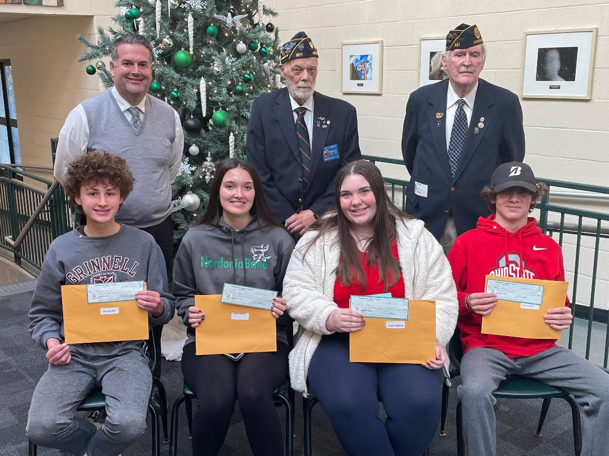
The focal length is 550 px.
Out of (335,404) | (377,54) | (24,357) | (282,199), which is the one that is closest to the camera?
(335,404)

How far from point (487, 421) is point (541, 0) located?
11.0ft

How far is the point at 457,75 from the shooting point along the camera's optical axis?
2609 millimetres

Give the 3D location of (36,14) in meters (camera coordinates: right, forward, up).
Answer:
(-3.00, 6.14, 2.39)

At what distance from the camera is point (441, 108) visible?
8.94 feet

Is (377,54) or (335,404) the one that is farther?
(377,54)

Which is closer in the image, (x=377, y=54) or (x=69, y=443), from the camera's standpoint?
(x=69, y=443)

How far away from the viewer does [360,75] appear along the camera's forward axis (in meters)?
5.39

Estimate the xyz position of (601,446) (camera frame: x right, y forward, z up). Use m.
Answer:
(1.10, 2.03, -0.81)

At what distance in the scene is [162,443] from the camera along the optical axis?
104 inches

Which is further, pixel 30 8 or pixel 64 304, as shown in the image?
pixel 30 8

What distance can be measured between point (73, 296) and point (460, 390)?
5.01 ft

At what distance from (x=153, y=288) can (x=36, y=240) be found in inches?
153

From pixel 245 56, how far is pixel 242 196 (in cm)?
181

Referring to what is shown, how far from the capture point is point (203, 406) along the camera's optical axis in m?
2.05

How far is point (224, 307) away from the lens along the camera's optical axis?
2188 mm

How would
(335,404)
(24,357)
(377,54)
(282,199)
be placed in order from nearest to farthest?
(335,404)
(282,199)
(24,357)
(377,54)

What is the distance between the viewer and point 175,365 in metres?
3.41

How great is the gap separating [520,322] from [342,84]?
3930 mm

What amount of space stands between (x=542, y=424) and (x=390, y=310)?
1.22m

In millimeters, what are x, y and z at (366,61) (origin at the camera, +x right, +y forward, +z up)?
(598, 5309, 1618)

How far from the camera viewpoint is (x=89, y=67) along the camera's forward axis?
13.5 ft

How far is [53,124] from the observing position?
7648 millimetres
